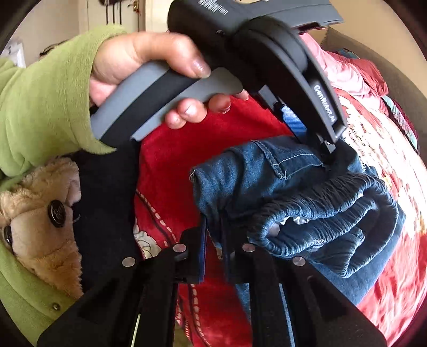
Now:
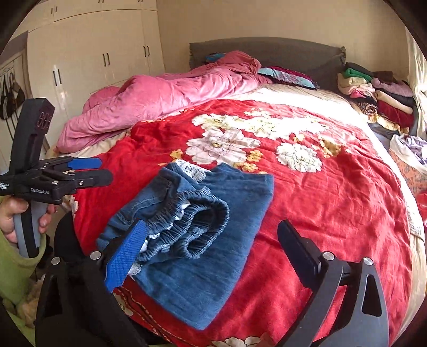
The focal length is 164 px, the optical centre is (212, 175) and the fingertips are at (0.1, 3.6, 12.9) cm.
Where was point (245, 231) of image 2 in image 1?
[381, 265]
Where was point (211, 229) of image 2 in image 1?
[370, 243]
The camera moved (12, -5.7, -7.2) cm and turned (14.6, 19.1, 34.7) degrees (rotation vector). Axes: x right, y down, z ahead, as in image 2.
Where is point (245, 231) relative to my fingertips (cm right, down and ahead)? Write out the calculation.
Same point in image 1: (381, 265)
Lens distortion: too large to triangulate
Depth ~ 18.8 cm
Right of the camera ~ 4.1 cm
Down from the camera ~ 6.7 cm
Offset = (right, down, depth) - fingertips = (4.1, 6.7, 18.8) - (0.1, 3.6, 12.9) = (4.0, 3.1, 5.9) cm
Between the fingers? no
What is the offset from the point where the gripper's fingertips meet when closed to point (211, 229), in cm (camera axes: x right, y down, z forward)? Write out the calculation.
Same point in image 1: (370, 243)
Lens distortion: too large to triangulate
Depth ~ 18.5 cm
Right of the camera ~ 0.0 cm
Down from the camera ~ 6.3 cm
Offset = (right, down, depth) - fingertips = (0.0, 6.3, 18.5) - (0.1, 3.6, 12.9) = (-0.1, 2.7, 5.6) cm
Between the fingers? no
